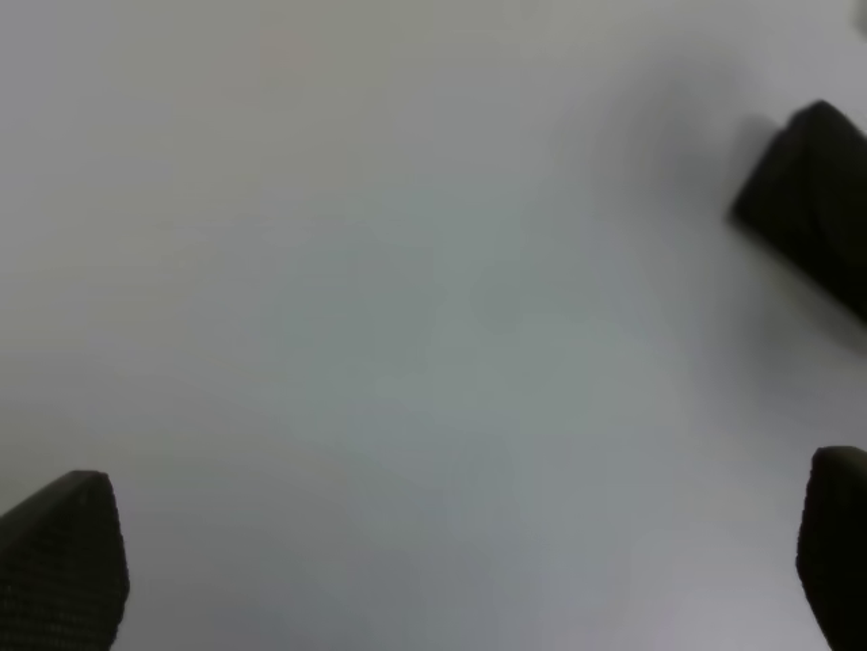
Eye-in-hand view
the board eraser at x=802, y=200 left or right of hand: right
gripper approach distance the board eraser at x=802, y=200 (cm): 31.0
